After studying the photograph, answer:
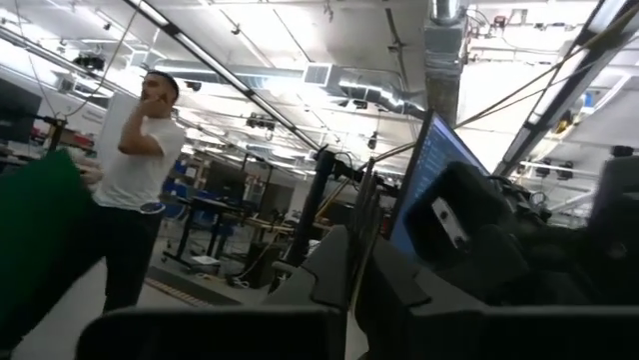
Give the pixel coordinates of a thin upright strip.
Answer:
(361, 230)

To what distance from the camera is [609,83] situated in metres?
3.03

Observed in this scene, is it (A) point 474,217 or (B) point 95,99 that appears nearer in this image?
(A) point 474,217

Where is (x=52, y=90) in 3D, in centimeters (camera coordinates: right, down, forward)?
(-382.3, -131.0, 452.5)

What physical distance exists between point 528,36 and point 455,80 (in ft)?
1.85

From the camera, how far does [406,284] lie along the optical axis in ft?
0.22

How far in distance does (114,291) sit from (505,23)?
9.658 feet

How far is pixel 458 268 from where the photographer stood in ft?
0.53

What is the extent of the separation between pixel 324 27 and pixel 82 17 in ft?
10.11

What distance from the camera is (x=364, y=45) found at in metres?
3.05

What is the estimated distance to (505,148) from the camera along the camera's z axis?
377.2 centimetres

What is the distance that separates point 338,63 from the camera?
3.43 meters

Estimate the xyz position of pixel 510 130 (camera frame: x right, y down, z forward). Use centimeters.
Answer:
(202.3, -56.4, 344.7)

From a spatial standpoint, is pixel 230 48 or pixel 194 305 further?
pixel 230 48

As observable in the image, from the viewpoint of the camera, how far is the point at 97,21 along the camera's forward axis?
3.85 m

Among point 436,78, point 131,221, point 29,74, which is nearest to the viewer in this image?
point 131,221

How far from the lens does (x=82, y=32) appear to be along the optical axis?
4.21 metres

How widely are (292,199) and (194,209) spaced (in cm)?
160.8
